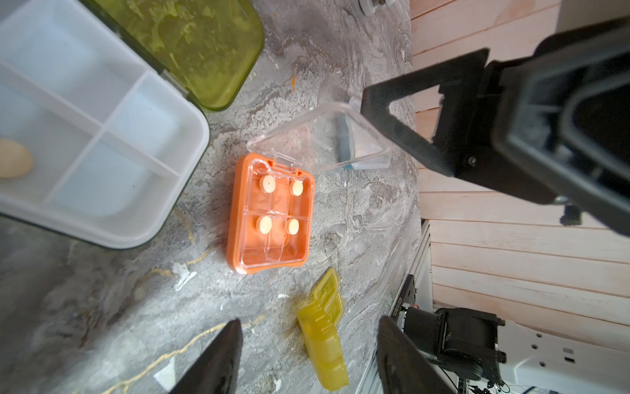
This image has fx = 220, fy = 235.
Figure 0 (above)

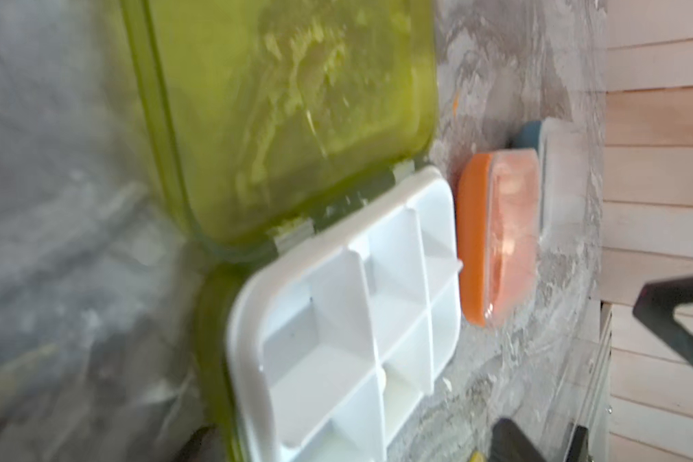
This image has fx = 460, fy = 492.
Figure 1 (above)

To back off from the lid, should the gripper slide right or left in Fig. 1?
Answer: left
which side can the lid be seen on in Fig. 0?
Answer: left
